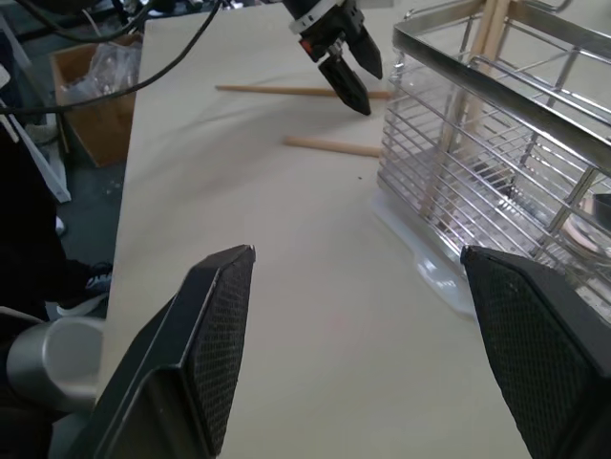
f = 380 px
* **nearest pick (the point at (x=205, y=409), the point at (x=603, y=207)):** The point at (x=205, y=409).
* **camera range to the point at (x=49, y=411):** 35.5 cm.
* **the point at (x=244, y=167) depth (from camera):** 35.3 cm.
* **front-most of the point at (x=297, y=143), the point at (x=604, y=163):** The point at (x=604, y=163).
